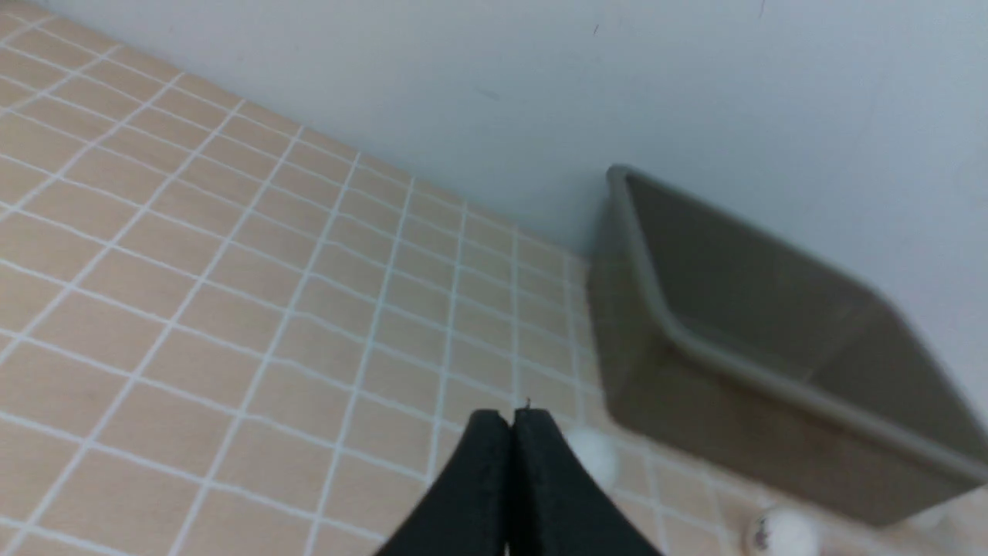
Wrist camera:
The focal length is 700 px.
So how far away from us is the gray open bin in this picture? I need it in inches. 24.5
